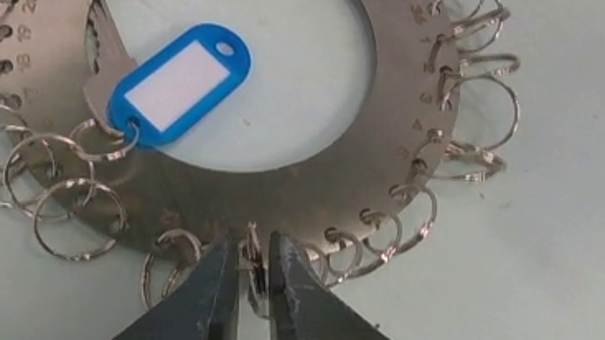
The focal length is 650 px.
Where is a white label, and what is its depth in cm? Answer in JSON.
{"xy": [183, 83], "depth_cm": 17.9}
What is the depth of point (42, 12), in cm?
18.8
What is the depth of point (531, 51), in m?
0.212
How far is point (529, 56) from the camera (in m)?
0.211
